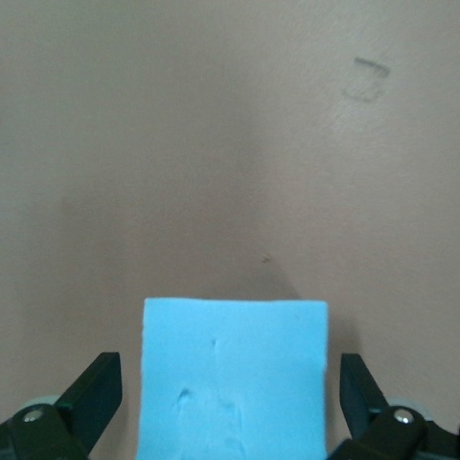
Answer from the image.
Input: lateral delta fingertips to the light blue cube at column 234, row 379
Output: right 0.3 cm
